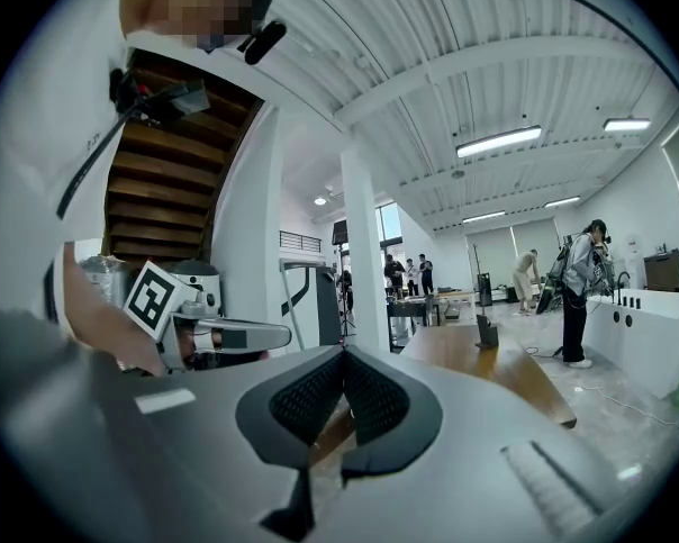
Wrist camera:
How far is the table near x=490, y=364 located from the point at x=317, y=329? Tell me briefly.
About 1.26 meters.
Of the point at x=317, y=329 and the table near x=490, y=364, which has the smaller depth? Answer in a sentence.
The table near x=490, y=364 is closer to the camera.
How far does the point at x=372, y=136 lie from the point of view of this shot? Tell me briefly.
About 1.78 meters.
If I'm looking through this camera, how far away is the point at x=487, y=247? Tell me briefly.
4.12 meters or so.
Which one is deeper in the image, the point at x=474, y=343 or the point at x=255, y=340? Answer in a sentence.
The point at x=474, y=343 is the farther one.
